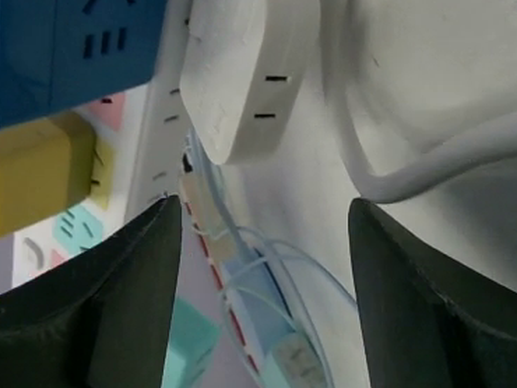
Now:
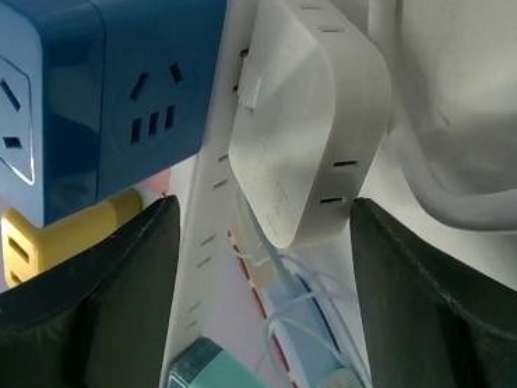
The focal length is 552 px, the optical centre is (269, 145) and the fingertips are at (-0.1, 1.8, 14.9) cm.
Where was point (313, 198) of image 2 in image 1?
[248, 112]
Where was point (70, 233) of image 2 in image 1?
[27, 156]
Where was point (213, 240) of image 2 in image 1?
[164, 177]
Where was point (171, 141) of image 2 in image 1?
[122, 63]
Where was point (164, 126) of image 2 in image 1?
[116, 47]
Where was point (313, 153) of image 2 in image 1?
[247, 68]
